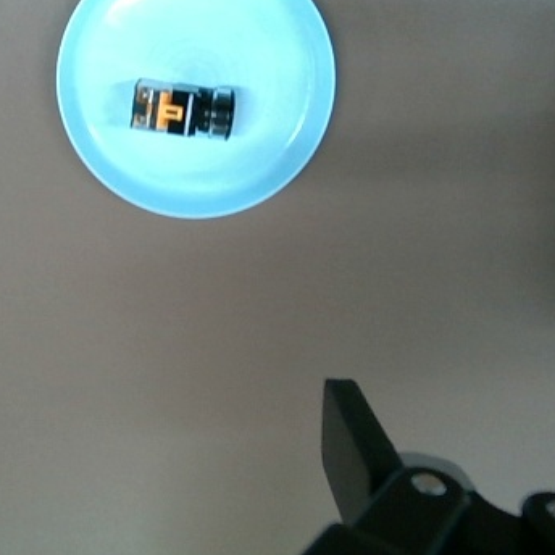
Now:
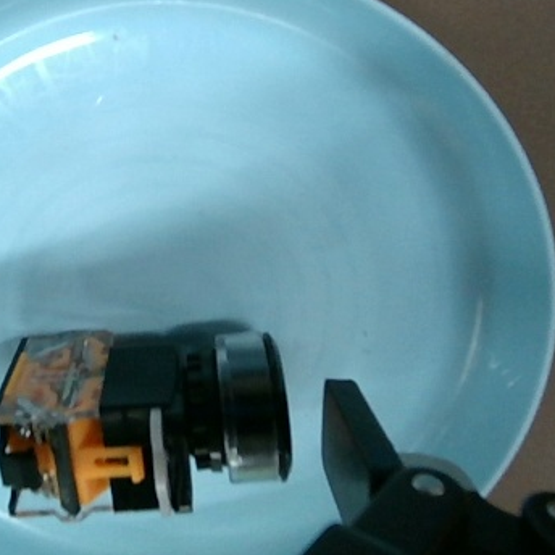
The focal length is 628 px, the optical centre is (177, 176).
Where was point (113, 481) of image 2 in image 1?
[170, 120]
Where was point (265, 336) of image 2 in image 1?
[231, 90]
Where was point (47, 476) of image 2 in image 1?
[147, 114]
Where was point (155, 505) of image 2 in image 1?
[182, 133]
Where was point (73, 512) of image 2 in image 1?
[153, 128]
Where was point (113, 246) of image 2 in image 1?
[183, 50]
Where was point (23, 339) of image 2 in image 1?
[139, 80]
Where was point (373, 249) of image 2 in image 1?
[276, 71]
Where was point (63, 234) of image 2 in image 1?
[166, 41]
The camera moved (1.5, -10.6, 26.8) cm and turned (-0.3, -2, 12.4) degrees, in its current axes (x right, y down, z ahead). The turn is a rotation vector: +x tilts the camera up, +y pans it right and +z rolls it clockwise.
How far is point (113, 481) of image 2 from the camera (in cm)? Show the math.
Match in image 1: (170, 120)
Lens distortion: small
With the camera's turn undone = (170, 120) rotated by (0.3, 2, -12.4) degrees = (180, 117)
Parallax in y = 117 - 481 = -364 px
Pixels from centre = 117 - 176 = -59 px
Depth = (focal length · move down - pixels from centre · move ahead) / parallax = (628 · (-10.6) - (-59) · 26.8) / (-364) = (-6656.8 - (-1581.2)) / (-364) = -5075.6 / (-364) = 13.9 cm
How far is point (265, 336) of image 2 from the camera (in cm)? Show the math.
Match in image 1: (231, 90)
Lens distortion: small
With the camera's turn undone = (231, 90) rotated by (0.3, 2, -12.4) degrees = (233, 74)
Parallax in y = 74 - 336 = -262 px
Pixels from centre = 74 - 176 = -102 px
Depth = (focal length · move down - pixels from centre · move ahead) / parallax = (628 · (-10.6) - (-102) · 26.8) / (-262) = (-6656.8 - (-2733.6)) / (-262) = -3923.2 / (-262) = 15.0 cm
